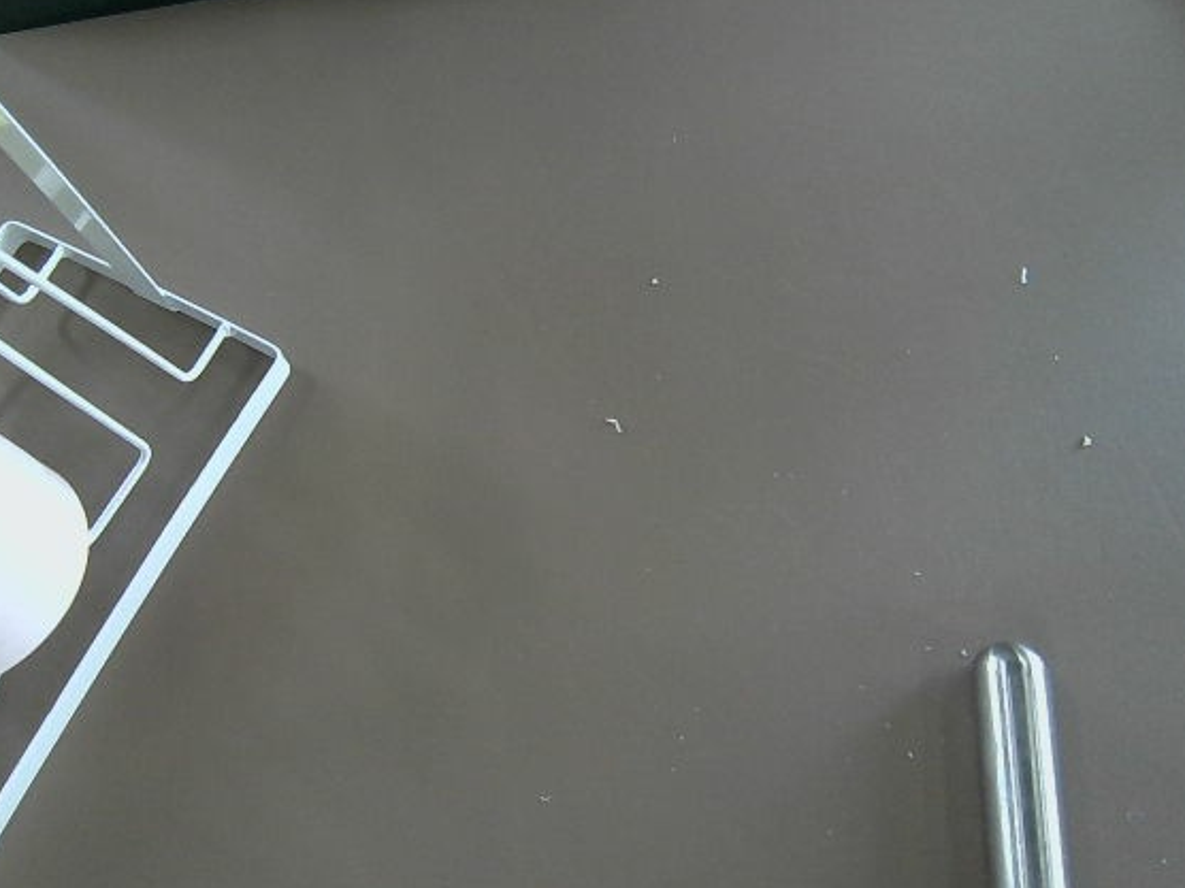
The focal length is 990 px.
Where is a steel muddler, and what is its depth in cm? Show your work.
Pixel: (1024, 791)
Edges: (986, 807), (1060, 800)
Apparent size = √((1060 - 986)² + (807 - 800)²) = 74 px
Physical size ≈ 2.4 cm
Distance = focal length · physical size / apparent size = 990 · 2.4 / 74 = 32.1 cm
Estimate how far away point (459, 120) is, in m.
0.423
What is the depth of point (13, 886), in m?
0.332
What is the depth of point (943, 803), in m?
0.335
